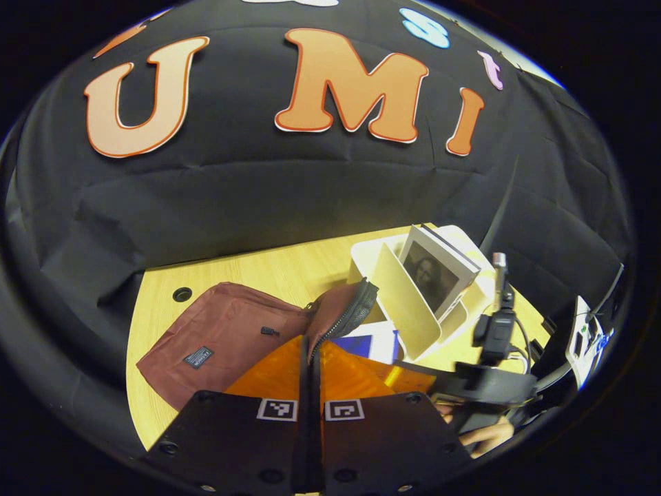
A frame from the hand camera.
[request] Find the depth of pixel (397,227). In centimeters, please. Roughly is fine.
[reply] 80 cm
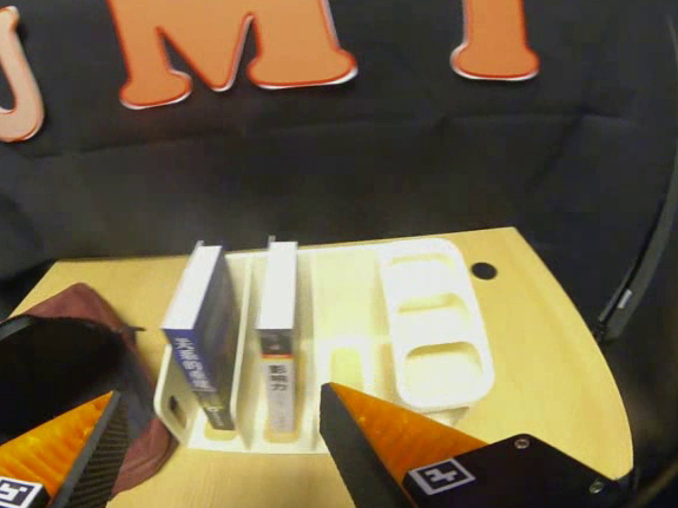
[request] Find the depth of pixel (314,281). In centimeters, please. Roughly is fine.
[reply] 52 cm
